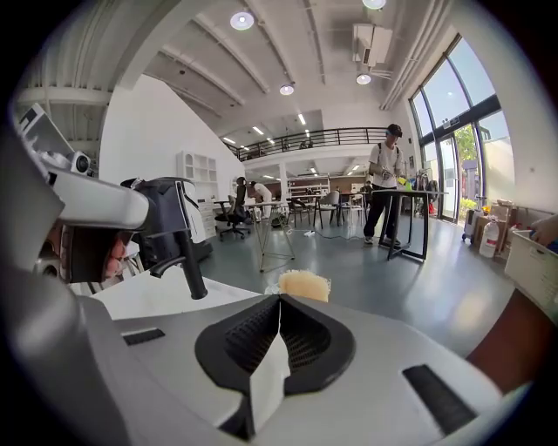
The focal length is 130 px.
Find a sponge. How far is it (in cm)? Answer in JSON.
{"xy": [303, 283], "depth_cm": 16.9}
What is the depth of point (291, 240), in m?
2.10
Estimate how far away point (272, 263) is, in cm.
143.1
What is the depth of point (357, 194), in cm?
244.8
